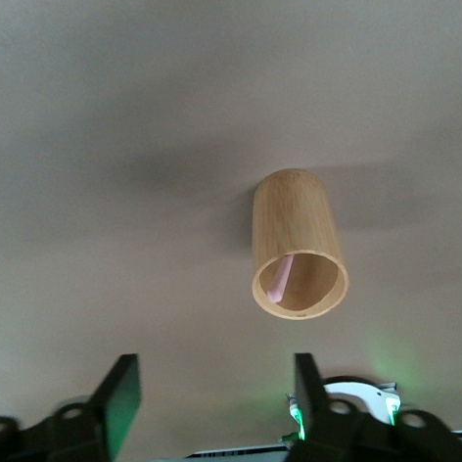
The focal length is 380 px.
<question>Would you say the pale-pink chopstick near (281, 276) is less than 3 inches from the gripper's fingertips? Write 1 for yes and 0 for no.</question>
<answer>0</answer>
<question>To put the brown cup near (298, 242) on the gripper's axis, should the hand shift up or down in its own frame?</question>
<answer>up</answer>
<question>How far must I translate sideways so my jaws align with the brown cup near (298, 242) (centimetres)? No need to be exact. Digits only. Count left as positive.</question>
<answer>-6</answer>
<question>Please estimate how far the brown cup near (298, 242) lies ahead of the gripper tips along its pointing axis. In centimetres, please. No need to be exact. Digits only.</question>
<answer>14</answer>
